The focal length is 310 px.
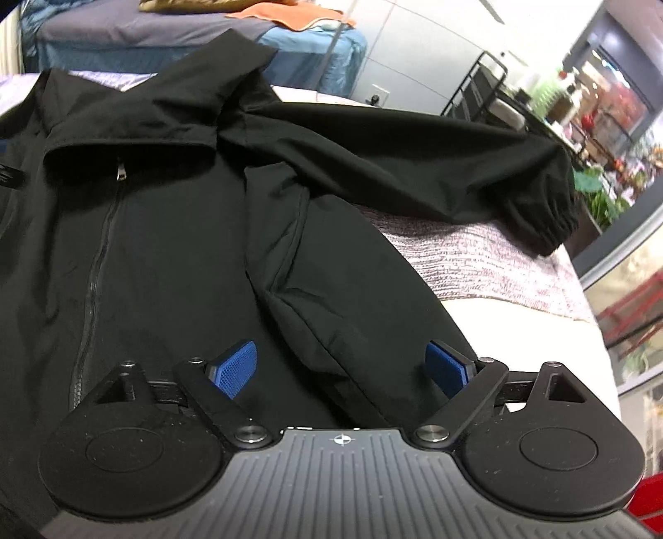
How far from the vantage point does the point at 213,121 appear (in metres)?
0.31

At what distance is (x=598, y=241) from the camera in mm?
1532

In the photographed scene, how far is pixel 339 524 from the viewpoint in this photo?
3.5 centimetres

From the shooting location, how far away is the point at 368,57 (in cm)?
116.4

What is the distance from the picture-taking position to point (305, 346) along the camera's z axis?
0.610 ft

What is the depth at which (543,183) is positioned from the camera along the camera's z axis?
30.5cm

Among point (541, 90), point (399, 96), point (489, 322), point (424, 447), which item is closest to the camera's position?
point (424, 447)

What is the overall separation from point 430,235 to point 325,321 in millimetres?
180

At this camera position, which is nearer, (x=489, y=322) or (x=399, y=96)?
(x=489, y=322)

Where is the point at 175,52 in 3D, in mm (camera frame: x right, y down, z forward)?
(-508, -667, 658)

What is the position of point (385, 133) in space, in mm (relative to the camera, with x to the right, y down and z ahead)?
(50, -158, 327)

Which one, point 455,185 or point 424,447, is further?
point 455,185

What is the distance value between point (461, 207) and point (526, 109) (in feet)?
2.23

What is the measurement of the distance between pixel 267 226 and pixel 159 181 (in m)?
0.15

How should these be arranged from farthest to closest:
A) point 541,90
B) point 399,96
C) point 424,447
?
point 399,96 → point 541,90 → point 424,447

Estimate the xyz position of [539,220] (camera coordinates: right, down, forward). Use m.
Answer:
(0.237, -0.061, 0.313)

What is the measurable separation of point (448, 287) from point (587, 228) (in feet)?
7.48

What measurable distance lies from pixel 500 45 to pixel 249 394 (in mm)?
1520

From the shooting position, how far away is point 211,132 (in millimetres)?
297

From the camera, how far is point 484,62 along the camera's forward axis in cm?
94.4

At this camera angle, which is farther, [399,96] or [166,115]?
[399,96]

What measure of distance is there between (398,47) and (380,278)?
1.34 meters

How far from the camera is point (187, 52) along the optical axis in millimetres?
663
